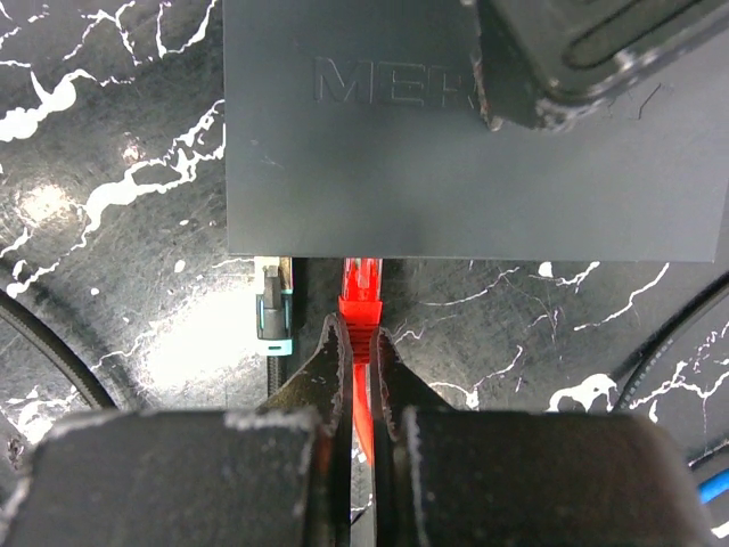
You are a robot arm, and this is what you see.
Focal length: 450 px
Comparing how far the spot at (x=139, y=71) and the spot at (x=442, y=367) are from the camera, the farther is the spot at (x=442, y=367).
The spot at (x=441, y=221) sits 134 millimeters from the camera.
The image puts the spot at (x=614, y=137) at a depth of 135 millimeters.
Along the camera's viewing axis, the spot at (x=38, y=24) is 134 millimeters out.
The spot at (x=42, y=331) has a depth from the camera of 144 millimeters.
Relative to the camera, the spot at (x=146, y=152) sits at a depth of 145 millimeters.
